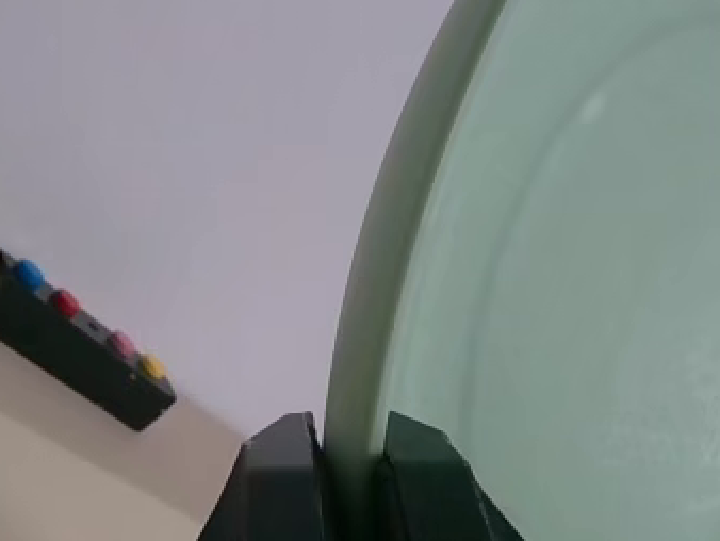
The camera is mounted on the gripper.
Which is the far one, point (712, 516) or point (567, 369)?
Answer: point (712, 516)
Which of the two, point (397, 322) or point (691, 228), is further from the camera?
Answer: point (691, 228)
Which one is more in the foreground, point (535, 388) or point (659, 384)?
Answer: point (535, 388)
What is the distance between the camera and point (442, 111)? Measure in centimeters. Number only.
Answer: 8.0
